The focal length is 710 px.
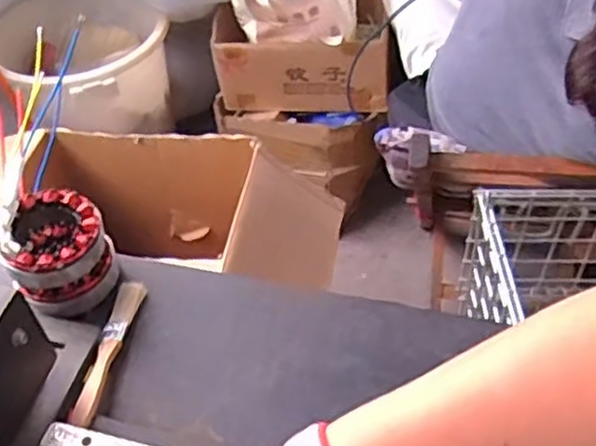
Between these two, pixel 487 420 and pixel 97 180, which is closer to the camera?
pixel 487 420

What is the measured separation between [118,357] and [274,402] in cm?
13.6

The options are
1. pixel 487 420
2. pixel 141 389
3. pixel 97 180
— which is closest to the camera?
pixel 487 420

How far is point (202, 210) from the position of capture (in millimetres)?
1325

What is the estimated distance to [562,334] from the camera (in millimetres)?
330

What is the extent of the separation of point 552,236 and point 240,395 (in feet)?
1.935

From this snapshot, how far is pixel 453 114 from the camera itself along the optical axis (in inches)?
40.01

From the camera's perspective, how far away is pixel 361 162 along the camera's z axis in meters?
1.544

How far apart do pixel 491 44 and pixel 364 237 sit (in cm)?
78.5

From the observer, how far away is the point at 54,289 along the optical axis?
597 millimetres

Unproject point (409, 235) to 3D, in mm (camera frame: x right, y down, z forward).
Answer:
(252, 24, 1617)

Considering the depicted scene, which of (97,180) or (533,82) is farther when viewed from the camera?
(97,180)

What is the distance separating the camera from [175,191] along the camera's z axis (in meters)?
1.293

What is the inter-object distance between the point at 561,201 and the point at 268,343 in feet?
1.680

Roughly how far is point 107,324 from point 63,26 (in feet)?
4.128

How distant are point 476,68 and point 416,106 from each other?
0.787ft

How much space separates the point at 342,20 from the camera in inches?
53.27

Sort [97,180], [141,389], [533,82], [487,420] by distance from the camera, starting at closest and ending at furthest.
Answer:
[487,420] < [141,389] < [533,82] < [97,180]

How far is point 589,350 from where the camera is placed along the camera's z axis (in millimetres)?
323

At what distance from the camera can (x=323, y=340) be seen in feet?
1.935

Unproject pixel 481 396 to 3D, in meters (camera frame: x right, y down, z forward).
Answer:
(0.082, 0.076, 0.325)

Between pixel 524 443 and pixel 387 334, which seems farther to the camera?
pixel 387 334

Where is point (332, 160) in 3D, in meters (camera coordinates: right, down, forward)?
(0.074, -0.137, 1.523)
